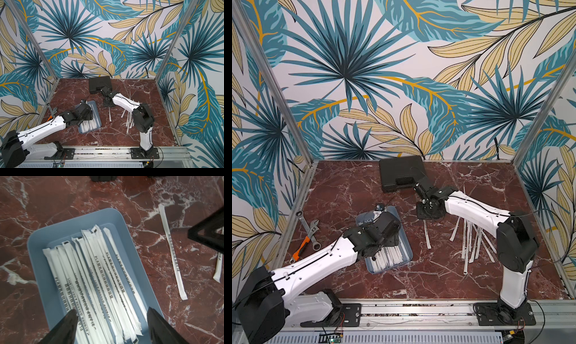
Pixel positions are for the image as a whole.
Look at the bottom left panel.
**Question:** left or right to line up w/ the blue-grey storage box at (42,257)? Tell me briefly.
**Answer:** Should be left.

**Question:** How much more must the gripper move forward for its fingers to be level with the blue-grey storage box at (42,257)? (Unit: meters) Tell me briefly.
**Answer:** Still 0.109 m.

